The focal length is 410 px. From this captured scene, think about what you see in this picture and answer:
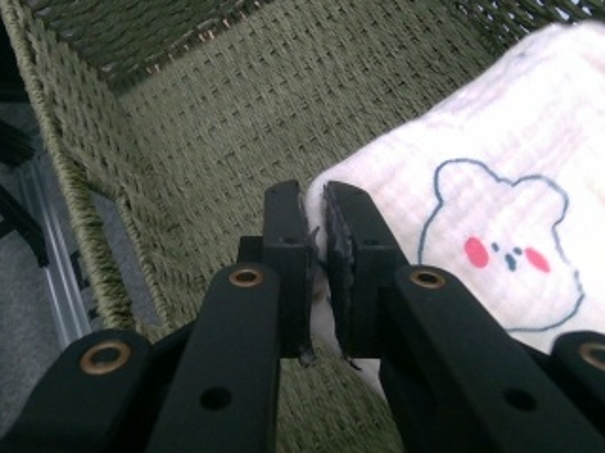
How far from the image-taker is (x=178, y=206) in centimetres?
29.7

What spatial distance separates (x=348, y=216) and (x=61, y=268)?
3.633 feet

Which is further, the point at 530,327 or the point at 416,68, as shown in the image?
the point at 416,68

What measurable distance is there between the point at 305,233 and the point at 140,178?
0.23 m

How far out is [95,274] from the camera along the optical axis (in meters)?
0.17

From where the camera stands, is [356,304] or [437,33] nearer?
[356,304]

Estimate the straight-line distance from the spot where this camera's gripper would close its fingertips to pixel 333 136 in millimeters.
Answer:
187

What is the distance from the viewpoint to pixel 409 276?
7.7 cm

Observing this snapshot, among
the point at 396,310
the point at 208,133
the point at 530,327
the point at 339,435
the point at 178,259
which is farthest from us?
the point at 208,133

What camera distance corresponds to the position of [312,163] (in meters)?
0.28

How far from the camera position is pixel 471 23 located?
28.1cm

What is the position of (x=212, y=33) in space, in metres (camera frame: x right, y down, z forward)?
(-0.073, -0.157, 0.329)

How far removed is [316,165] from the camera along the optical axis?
0.28 meters

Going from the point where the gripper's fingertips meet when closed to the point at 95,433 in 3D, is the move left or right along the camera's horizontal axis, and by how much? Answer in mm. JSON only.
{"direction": "left", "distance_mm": 25}

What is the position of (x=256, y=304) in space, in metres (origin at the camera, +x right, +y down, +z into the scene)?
(-0.008, 0.013, 0.069)

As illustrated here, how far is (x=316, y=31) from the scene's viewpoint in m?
0.31

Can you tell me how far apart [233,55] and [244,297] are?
291 millimetres

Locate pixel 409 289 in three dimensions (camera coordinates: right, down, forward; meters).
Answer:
(0.019, 0.011, 0.073)

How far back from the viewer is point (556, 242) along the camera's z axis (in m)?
0.11

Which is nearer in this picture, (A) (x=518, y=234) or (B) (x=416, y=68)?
(A) (x=518, y=234)

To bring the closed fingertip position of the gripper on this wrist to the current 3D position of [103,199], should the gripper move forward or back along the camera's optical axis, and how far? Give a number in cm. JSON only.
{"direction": "forward", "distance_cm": 12.2}

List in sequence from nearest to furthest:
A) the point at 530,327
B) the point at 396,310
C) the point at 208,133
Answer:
the point at 396,310 → the point at 530,327 → the point at 208,133

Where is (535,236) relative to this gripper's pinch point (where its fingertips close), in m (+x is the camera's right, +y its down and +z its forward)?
(0.060, 0.007, 0.000)

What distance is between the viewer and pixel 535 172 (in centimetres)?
11.5

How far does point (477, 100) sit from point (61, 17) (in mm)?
275

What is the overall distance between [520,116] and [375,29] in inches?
8.30

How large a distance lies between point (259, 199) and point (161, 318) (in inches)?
4.37
